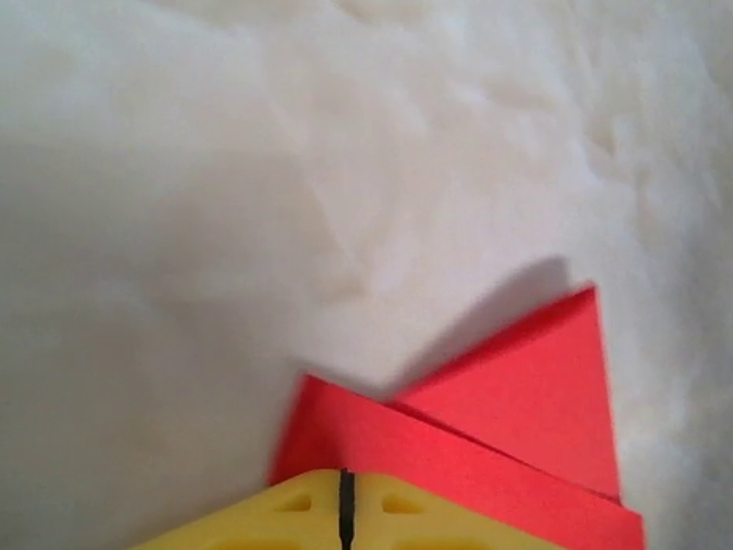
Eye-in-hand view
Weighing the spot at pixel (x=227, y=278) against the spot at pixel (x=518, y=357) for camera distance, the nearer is the spot at pixel (x=227, y=278).
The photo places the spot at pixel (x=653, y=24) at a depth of 16.5 centimetres.
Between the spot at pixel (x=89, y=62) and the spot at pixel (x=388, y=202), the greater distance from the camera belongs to the spot at pixel (x=388, y=202).
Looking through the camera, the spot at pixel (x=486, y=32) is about 11.9 centimetres away.
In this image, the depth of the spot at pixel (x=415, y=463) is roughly 10.6 centimetres.
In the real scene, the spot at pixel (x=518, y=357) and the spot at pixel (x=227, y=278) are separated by 6.3 centimetres, point to point.
